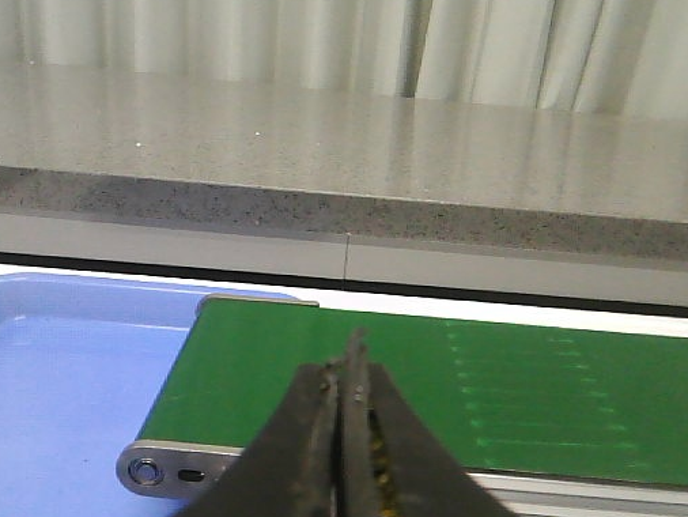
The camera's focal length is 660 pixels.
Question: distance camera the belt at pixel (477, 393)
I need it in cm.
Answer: About 36.5 centimetres.

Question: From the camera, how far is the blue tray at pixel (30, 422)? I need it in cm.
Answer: About 41.0 centimetres.

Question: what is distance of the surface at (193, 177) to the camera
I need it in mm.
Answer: About 599 millimetres.

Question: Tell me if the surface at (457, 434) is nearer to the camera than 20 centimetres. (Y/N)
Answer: N.

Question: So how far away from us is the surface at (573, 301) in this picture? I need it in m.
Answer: About 0.647 metres.

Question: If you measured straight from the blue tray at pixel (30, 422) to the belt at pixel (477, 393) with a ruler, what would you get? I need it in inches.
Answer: About 10.6 inches.

